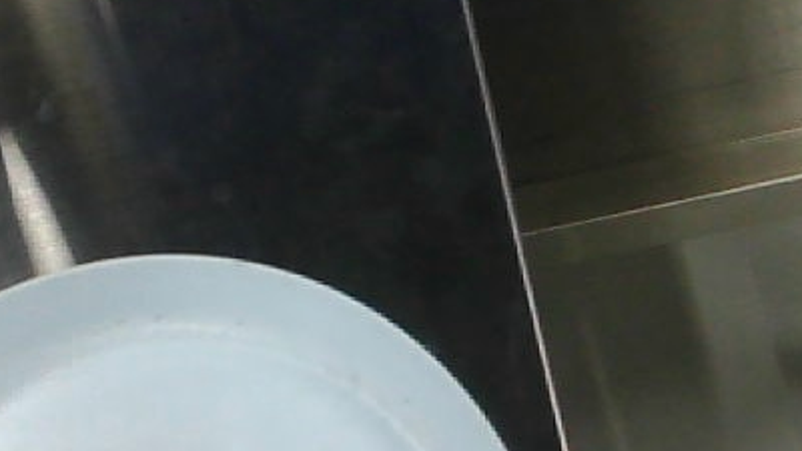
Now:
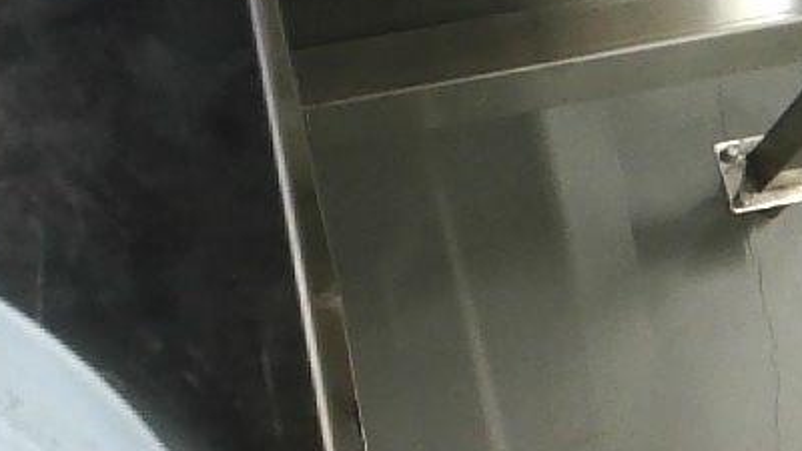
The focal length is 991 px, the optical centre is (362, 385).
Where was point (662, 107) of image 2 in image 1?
[800, 242]
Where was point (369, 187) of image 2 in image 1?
hidden
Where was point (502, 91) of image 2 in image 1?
[646, 223]
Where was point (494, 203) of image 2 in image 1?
[639, 333]
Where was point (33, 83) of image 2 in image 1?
[353, 188]
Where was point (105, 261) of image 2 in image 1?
[403, 293]
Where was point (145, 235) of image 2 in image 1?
[428, 276]
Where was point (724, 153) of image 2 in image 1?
out of view
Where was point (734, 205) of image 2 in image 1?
out of view
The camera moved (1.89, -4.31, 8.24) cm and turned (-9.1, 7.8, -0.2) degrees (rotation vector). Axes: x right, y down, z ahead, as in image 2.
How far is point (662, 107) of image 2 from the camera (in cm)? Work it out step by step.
In image 1: (800, 242)
Lens distortion: small
Without the rotation = (800, 242) rotated by (9.1, -7.8, 0.2) degrees = (660, 89)
Parallax in y = 89 − 107 = -18 px
Pixels from centre = 89 − 385 = -296 px
Depth = (focal length × move down − pixels from centre × move ahead) ÷ parallax = (991 × (-4.31) − (-296) × 8.24) ÷ (-18) = (-4271.21 − (-2439.04)) ÷ (-18) = -1832.17 ÷ (-18) = 101.8 cm
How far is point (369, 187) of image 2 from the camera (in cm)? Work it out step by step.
In image 1: hidden, so can't triangulate
Depth by eye ≈ 103.9 cm
